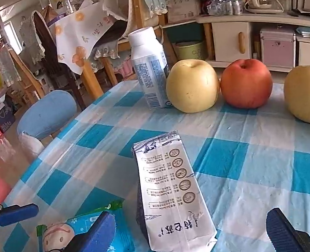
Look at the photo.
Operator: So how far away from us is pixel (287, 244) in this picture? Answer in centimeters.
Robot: 6.6 centimeters
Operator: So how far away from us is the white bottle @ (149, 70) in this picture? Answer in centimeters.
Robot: 29.5 centimeters
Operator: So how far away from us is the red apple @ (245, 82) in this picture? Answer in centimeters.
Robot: 23.6 centimeters
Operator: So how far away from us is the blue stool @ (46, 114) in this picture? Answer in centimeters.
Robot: 65.9 centimeters
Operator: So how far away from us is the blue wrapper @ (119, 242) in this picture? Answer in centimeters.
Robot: 15.7 centimeters
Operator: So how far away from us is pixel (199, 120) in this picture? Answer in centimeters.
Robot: 27.9 centimeters
